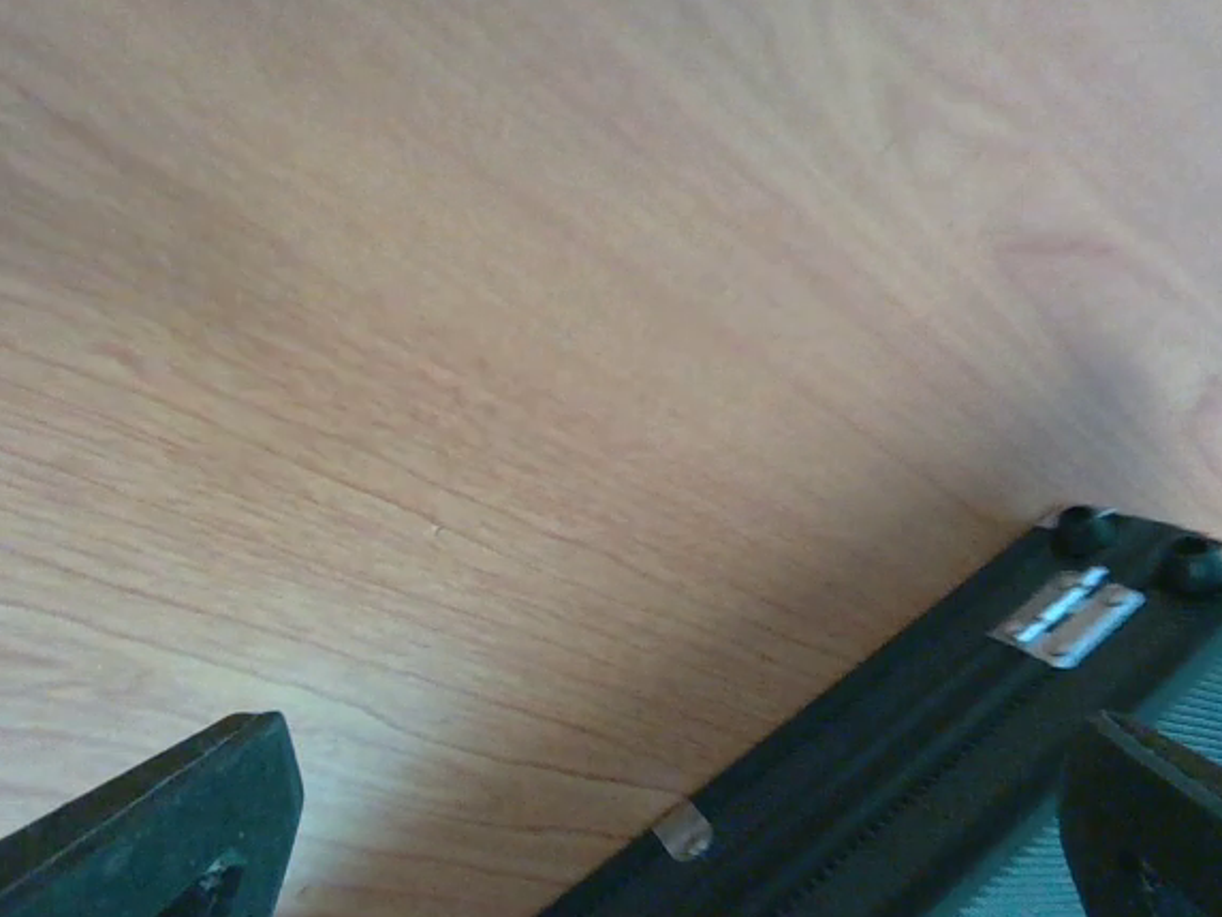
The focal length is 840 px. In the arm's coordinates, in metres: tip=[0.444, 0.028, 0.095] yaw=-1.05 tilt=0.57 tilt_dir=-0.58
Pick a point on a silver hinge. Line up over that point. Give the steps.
Silver hinge: at (1079, 608)
Going straight down, the gripper lands at: (474, 571)
Gap right in the picture ≈ 0.141 m
Gap up in the picture ≈ -0.022 m
Picture right, in the arm's axes = (cos(yaw), sin(yaw)) = (cos(-1.05), sin(-1.05)) = (0.498, -0.867)
Picture up, in the arm's axes = (-sin(yaw), cos(yaw)) = (0.867, 0.498)
Move = gap right × picture right + gap up × picture up = 0.141 × (0.498, -0.867) + (-0.022) × (0.867, 0.498) = (0.051, -0.133) m
Target = tip + move = (0.444, 0.028) + (0.051, -0.133) = (0.495, -0.105) m
Length of the move = √(0.051² + (-0.133)²) = 0.142 m
Lined up already (within 0.02 m)? 0.142 ≥ 0.02, so no
